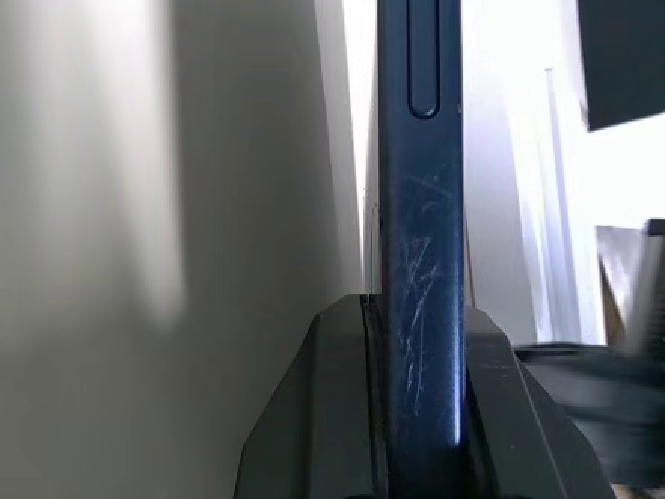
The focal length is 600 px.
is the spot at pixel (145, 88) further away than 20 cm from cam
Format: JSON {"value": false}
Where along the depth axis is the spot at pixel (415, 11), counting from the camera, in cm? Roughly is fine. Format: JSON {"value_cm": 7}
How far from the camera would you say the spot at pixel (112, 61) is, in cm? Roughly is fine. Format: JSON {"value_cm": 8}
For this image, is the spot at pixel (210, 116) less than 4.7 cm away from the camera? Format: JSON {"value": false}
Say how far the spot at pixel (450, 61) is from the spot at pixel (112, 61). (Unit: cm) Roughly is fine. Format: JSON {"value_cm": 4}
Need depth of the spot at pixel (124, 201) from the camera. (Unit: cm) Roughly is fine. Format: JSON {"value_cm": 8}
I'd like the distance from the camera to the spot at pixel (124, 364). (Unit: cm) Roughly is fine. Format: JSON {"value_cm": 7}
